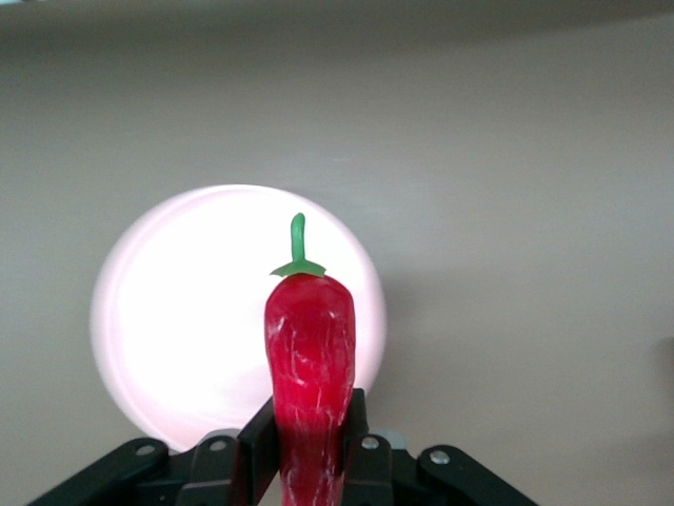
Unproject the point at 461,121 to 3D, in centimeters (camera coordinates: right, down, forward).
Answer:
(9.8, -10.9, 32.7)

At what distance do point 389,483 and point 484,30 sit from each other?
1.152 ft

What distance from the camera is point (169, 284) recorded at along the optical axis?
304 millimetres

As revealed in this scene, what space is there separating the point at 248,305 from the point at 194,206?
0.274ft

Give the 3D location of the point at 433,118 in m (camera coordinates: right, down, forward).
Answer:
(0.075, -0.111, 0.326)

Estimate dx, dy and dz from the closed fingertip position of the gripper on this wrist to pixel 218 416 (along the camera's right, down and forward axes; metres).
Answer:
(-0.081, 0.057, 0.140)

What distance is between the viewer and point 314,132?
32.1 cm

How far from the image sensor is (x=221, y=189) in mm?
299

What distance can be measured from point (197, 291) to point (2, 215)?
0.527 feet

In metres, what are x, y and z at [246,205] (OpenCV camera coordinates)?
(-0.070, -0.039, 0.304)

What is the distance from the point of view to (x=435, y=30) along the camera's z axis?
0.328 metres

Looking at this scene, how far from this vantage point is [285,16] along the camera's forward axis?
0.322 metres

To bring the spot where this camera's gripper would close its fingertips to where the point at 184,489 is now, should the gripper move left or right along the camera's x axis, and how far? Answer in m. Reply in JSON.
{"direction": "left", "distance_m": 0.025}

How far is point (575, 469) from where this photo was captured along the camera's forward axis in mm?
327

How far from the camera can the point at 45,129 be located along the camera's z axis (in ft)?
1.020

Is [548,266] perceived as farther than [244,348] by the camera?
Yes

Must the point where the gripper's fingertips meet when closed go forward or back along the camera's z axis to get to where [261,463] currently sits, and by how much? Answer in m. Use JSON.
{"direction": "back", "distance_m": 0.043}

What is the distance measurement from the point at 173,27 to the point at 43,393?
0.982 ft

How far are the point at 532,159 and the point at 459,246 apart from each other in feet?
0.304

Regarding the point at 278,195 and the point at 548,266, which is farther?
the point at 548,266

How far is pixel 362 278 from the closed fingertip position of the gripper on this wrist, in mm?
151

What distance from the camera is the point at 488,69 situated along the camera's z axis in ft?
1.079

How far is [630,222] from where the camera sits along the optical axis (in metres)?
0.332

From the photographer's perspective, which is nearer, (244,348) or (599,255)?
(244,348)

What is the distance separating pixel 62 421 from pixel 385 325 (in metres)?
0.258
